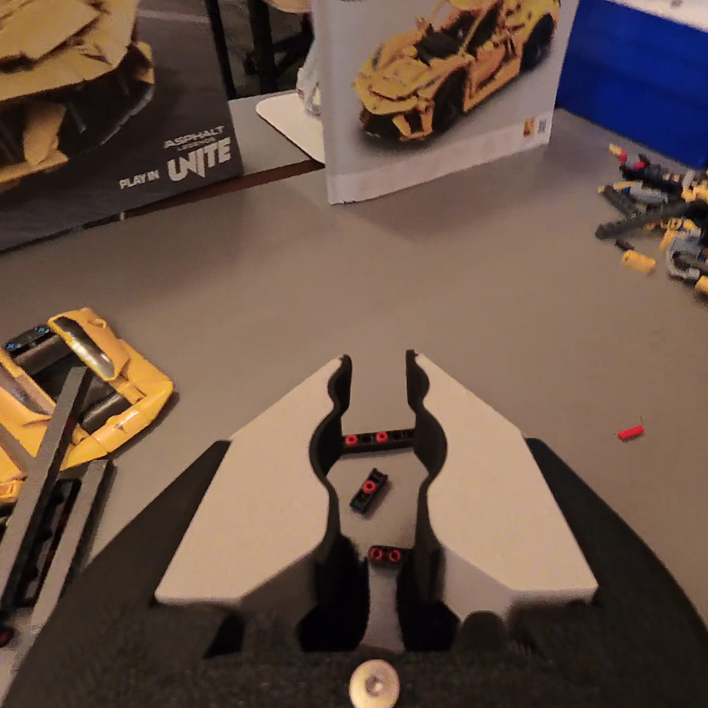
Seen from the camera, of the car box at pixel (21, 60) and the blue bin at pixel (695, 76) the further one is the blue bin.
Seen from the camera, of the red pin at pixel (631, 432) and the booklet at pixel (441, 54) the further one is the booklet.
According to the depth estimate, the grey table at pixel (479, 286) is 30.9 centimetres from the camera.
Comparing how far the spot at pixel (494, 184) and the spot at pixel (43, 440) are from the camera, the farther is the spot at pixel (494, 184).
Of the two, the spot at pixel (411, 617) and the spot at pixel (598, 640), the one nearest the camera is the spot at pixel (598, 640).
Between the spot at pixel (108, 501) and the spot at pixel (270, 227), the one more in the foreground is the spot at pixel (108, 501).
